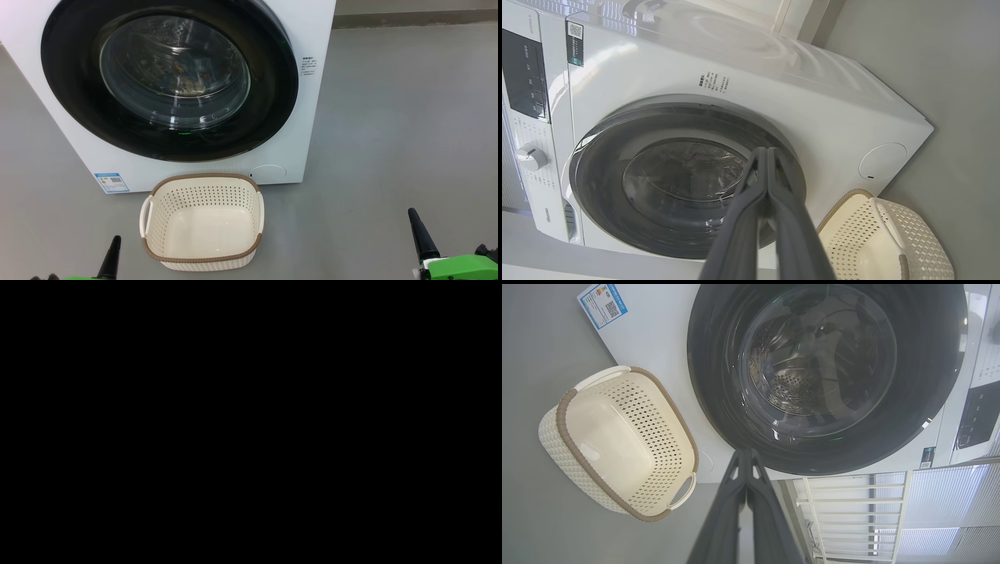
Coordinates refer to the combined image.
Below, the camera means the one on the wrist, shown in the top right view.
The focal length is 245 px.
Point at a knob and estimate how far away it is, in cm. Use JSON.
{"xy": [531, 157], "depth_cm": 44.5}
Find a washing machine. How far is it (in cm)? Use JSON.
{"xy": [760, 71], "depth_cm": 40.7}
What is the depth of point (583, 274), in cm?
131.9
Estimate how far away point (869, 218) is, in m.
0.55
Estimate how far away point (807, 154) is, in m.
0.48
